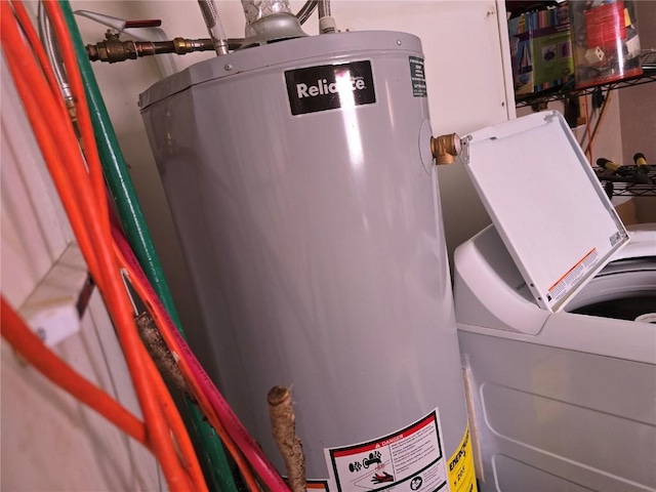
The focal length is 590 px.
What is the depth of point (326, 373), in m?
0.995
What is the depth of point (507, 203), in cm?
124.5
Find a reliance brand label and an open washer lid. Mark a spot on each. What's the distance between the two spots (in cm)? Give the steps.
Reliance brand label: pixel (330, 87), depth ≈ 91.4 cm
Open washer lid: pixel (543, 203), depth ≈ 133.7 cm
Gap in the image plane ≈ 51.1 cm
Depth gap = 133.7 − 91.4 = 42.3 cm
Total distance = √(gap in the image plane² + depth gap²) = √(51.1² + 42.3²) = 66.3 cm
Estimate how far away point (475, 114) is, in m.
1.697
